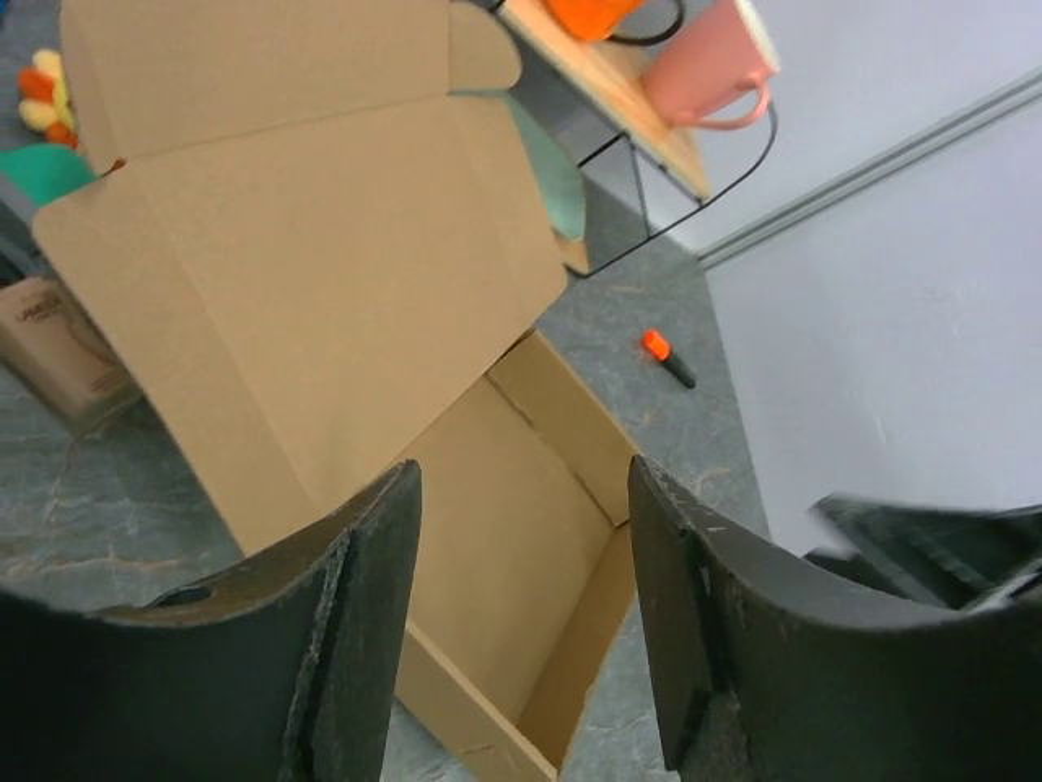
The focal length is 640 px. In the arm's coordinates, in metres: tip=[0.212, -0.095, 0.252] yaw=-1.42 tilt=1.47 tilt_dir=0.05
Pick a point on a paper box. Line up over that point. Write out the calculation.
Paper box: at (313, 248)
Spot straight below the gripper: (146, 624)
Error right in the image ≈ -0.002 m
Error up in the image ≈ 0.171 m
Image right, in the arm's axes = (cos(yaw), sin(yaw)) = (cos(-1.42), sin(-1.42)) = (0.150, -0.989)
Image up, in the arm's axes = (-sin(yaw), cos(yaw)) = (0.989, 0.150)
Move = error right * image right + error up * image up = -0.002 * (0.150, -0.989) + 0.171 * (0.989, 0.150) = (0.169, 0.028) m
Target = tip + move = (0.212, -0.095) + (0.169, 0.028) = (0.381, -0.067) m
Distance to move = sqrt(0.169^2 + 0.028^2) = 0.171 m
Already lined up (within 0.02 m)? 0.171 >= 0.02, so no
